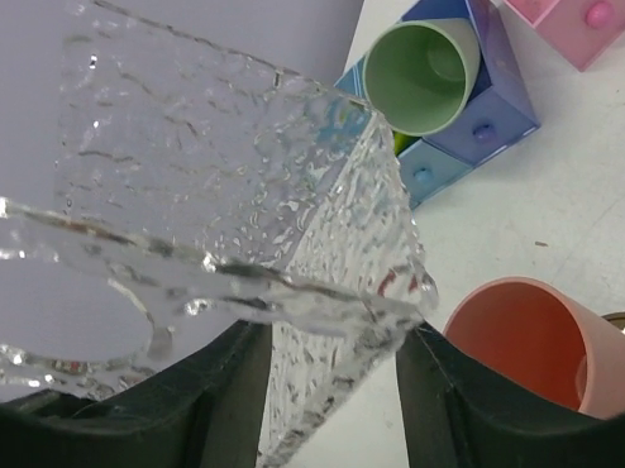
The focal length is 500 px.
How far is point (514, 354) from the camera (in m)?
0.304
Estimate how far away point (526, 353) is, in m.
0.310
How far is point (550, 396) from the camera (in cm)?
32.4
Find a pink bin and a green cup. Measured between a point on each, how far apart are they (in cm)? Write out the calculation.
Pink bin: at (578, 1), depth ≈ 37.2 cm
Green cup: at (421, 65), depth ≈ 42.4 cm
Difference across the image ≈ 11.4 cm
Depth difference = 42.4 - 37.2 = 5.2 cm
Total distance = √(difference across the image² + depth difference²) = √(11.4² + 5.2²) = 12.5 cm
